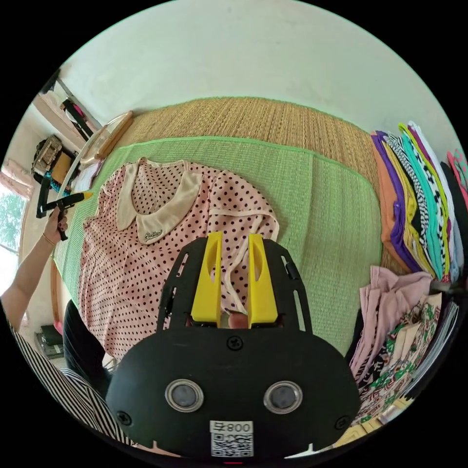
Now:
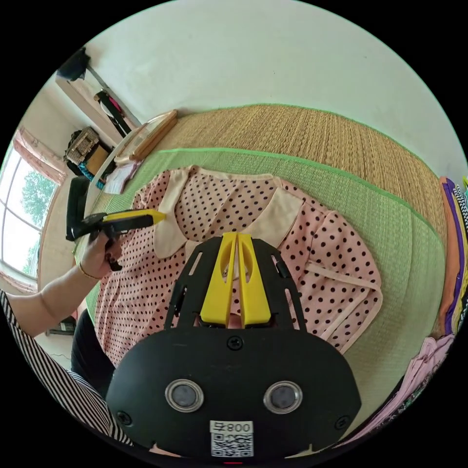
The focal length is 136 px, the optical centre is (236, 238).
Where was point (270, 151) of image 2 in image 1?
[196, 136]
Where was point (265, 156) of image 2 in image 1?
[192, 140]
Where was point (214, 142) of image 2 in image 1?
[160, 135]
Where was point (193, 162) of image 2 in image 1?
[144, 153]
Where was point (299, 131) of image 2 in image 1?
[220, 117]
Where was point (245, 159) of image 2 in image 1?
[179, 145]
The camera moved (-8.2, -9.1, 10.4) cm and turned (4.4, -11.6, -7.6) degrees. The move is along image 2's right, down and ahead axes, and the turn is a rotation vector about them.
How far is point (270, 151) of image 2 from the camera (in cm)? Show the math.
In image 1: (196, 136)
Lens distortion: too large to triangulate
Depth ≈ 25.8 cm
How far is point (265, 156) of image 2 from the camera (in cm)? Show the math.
In image 1: (192, 140)
Lens distortion: too large to triangulate
Depth ≈ 25.5 cm
